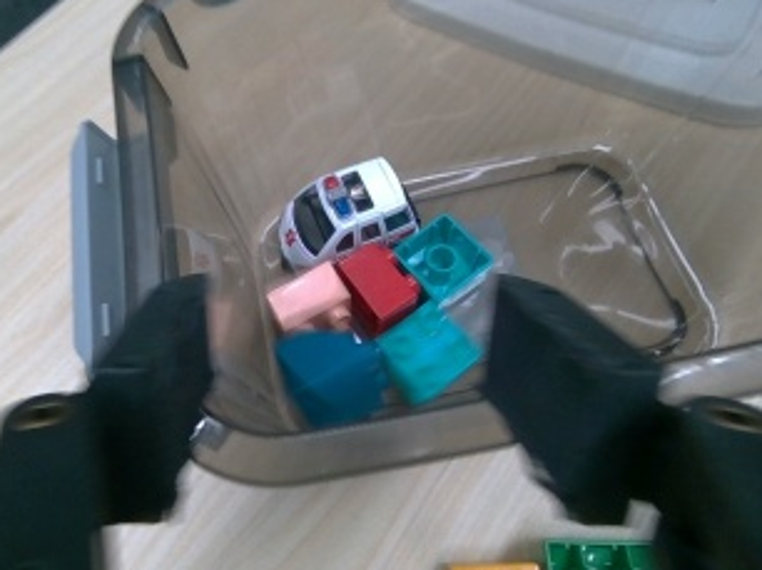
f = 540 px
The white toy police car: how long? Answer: 6.2 centimetres, roughly.
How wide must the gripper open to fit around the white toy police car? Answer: Roughly 3.3 centimetres.
